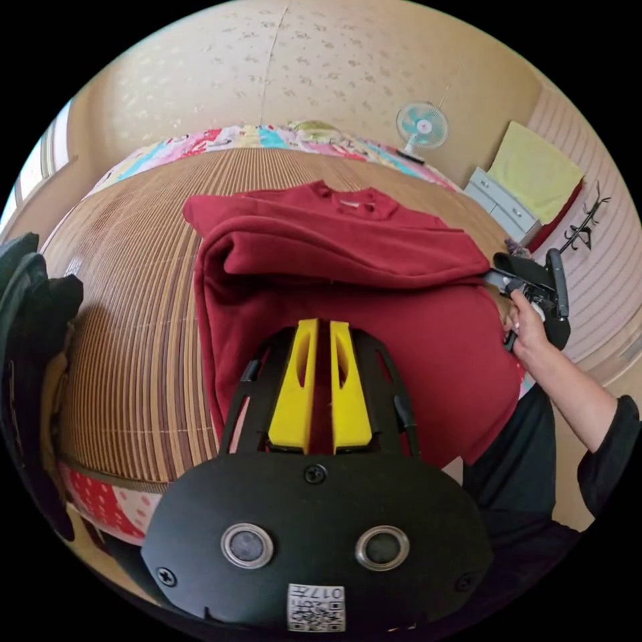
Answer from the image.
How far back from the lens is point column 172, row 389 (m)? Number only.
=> 0.240
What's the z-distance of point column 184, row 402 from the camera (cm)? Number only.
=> 23.6
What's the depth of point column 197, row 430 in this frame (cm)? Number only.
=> 22.3
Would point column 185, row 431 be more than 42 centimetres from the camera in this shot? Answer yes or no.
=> No
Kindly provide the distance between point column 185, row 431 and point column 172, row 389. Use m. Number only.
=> 0.071
